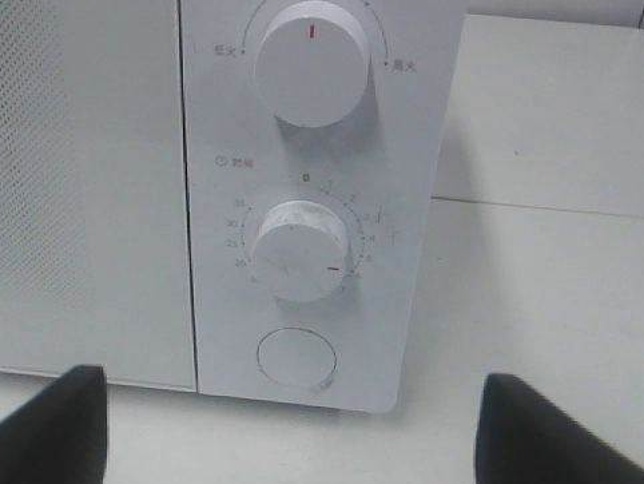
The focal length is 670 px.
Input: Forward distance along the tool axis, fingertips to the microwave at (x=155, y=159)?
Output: About 5.8 inches.
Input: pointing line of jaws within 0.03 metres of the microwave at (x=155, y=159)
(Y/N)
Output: N.
